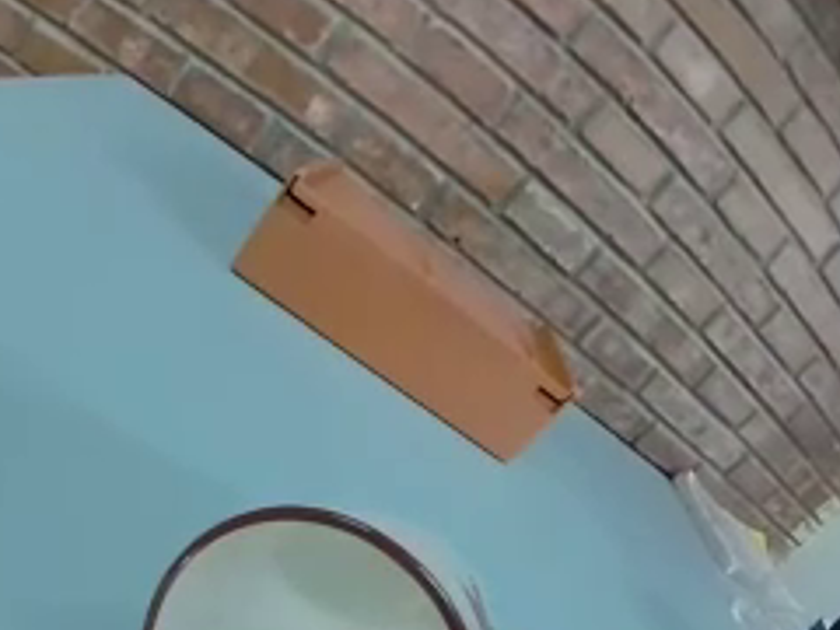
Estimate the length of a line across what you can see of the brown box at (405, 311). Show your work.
Actual size ≈ 23.1 cm
Opposite edges: (273, 207), (545, 422)
Size in the image = √((545 - 273)² + (422 - 207)²) = 347 px
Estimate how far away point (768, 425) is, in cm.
72.3
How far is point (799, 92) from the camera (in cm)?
49.3
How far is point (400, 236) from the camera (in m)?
0.403
